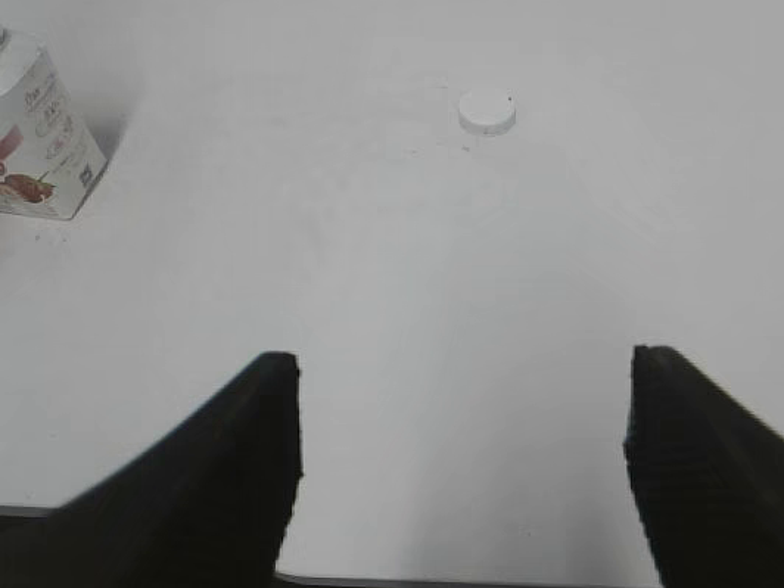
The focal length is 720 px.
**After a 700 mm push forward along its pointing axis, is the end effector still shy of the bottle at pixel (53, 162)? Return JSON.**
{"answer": false}

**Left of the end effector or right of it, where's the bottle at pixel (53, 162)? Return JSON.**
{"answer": "left"}

